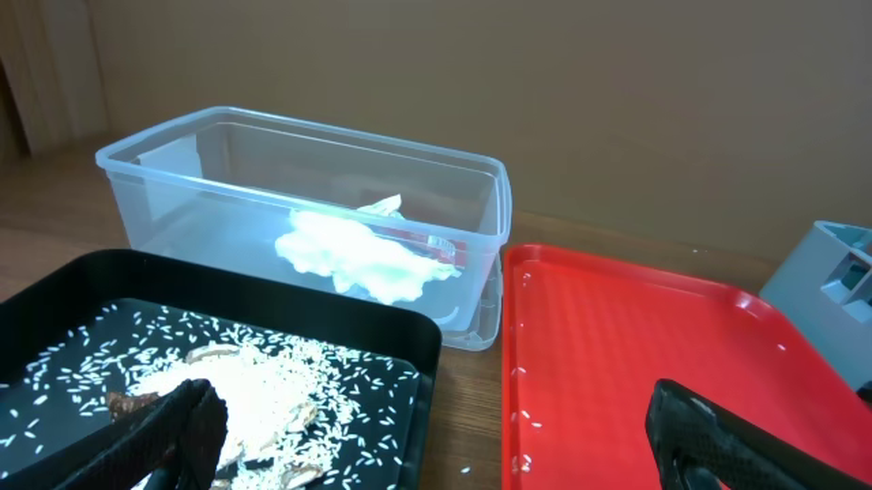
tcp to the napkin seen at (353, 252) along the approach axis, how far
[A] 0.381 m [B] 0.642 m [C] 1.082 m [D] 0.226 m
D

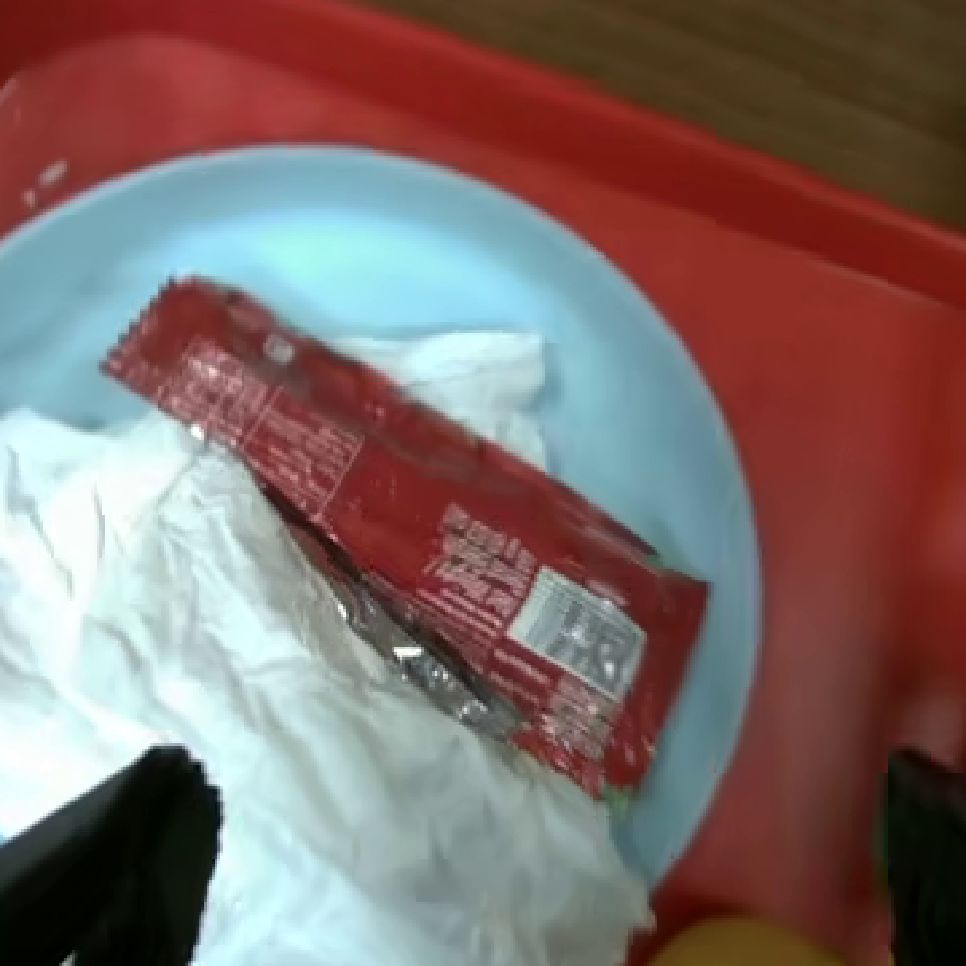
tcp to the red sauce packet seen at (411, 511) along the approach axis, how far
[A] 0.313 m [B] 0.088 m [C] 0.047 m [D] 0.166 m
B

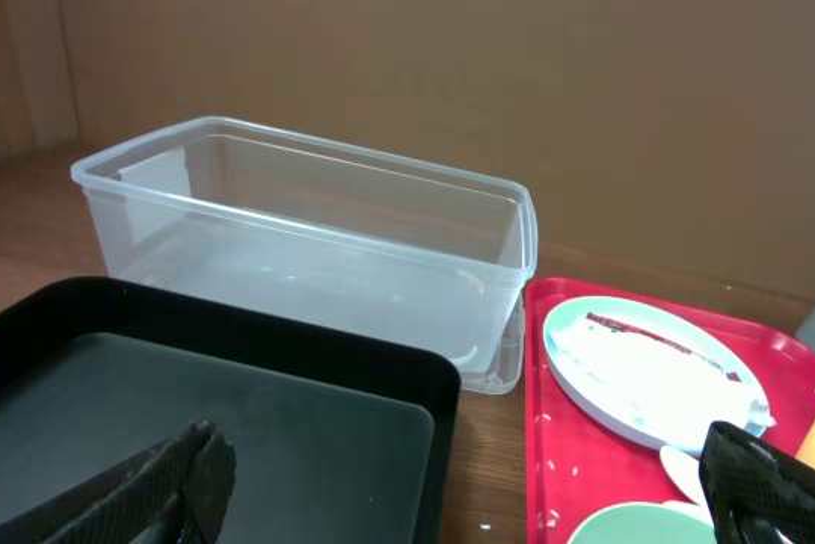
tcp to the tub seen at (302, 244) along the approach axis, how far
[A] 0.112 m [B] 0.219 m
B

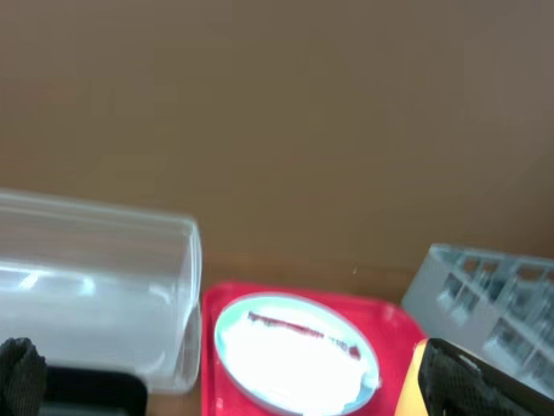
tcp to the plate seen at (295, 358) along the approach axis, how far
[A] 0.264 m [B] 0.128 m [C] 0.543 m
A

